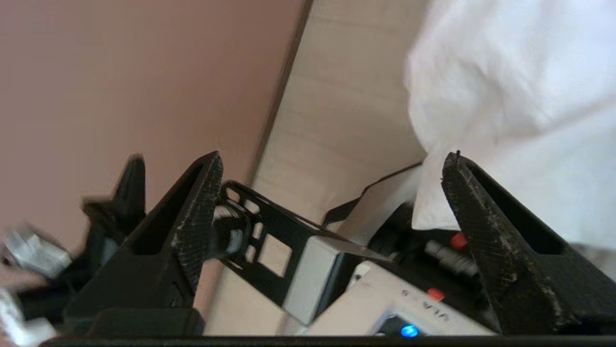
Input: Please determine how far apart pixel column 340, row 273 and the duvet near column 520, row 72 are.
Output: Around 33.5 centimeters
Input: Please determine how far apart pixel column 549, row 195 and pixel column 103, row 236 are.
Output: Around 46.3 centimeters
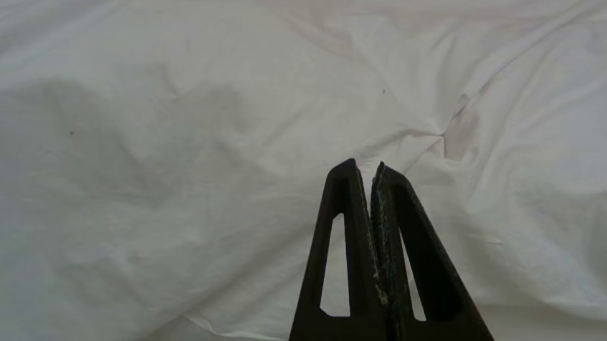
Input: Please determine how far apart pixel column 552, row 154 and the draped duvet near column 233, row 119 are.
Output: Around 22.8 centimeters
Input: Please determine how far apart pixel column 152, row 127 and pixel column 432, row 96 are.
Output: Around 20.3 centimeters
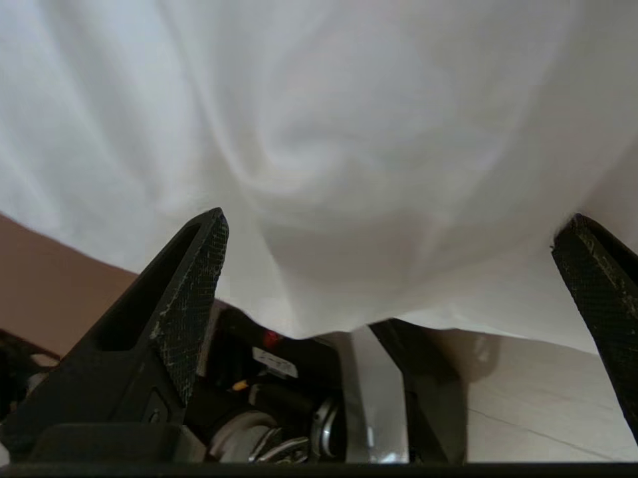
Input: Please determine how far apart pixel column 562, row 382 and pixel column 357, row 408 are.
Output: Around 33.7 centimeters
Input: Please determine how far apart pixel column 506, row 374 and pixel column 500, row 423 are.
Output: Around 9.4 centimeters
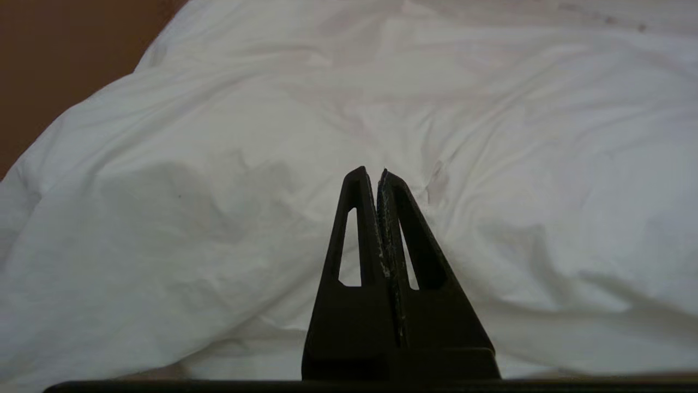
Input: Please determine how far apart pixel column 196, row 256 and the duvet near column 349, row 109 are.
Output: Around 24.9 centimeters
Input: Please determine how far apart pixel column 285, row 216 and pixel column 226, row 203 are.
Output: Around 6.4 centimeters
